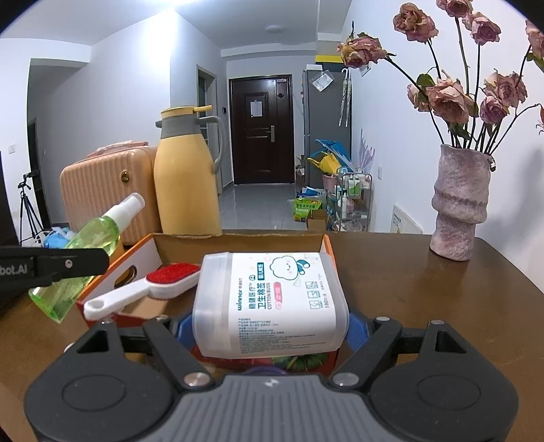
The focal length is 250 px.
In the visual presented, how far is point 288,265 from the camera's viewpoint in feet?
0.453

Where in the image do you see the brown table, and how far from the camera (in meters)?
(425,282), 0.394 meters

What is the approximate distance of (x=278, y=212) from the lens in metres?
3.274

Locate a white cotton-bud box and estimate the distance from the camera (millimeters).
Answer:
[272, 303], 118 millimeters

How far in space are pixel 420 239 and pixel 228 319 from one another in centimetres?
59.9

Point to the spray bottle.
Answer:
[91, 245]

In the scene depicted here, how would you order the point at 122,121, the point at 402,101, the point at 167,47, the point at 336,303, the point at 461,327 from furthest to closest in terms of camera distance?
1. the point at 122,121
2. the point at 167,47
3. the point at 402,101
4. the point at 461,327
5. the point at 336,303

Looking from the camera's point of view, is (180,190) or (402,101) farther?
(402,101)

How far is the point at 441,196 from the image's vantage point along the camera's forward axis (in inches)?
17.34

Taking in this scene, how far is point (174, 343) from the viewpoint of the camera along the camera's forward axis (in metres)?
0.073

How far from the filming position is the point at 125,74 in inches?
83.72

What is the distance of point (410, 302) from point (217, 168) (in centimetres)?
44.7

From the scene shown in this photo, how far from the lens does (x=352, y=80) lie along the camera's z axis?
7.629 ft

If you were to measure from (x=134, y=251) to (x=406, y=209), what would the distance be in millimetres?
1300

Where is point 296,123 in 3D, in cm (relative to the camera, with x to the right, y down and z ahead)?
(41.9, -216.6, 413.9)

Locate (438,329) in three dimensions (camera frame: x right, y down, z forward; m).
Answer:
(0.062, 0.031, 0.076)

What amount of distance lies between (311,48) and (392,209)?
3.702 metres

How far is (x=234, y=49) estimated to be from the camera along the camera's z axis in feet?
11.459

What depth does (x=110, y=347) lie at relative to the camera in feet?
0.212

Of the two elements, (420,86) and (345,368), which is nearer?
(345,368)
